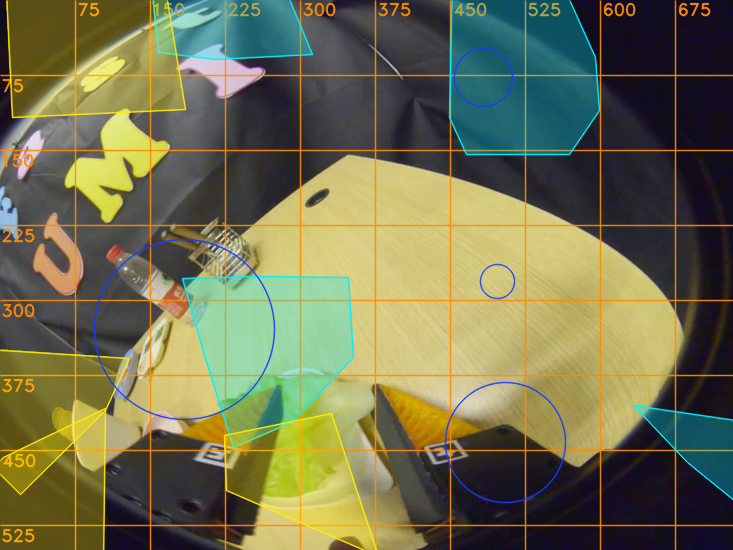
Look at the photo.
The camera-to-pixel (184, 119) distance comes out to 0.40m.
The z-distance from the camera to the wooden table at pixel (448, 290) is 0.19m.
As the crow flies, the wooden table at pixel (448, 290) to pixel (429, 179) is 0.24m.
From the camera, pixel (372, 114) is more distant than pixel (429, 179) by 0.29m.
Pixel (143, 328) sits 0.64m from the camera.
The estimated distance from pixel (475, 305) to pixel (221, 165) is 0.74m.
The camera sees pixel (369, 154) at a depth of 0.72m.
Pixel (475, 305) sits 0.17m from the camera.
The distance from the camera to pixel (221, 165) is 0.55m.
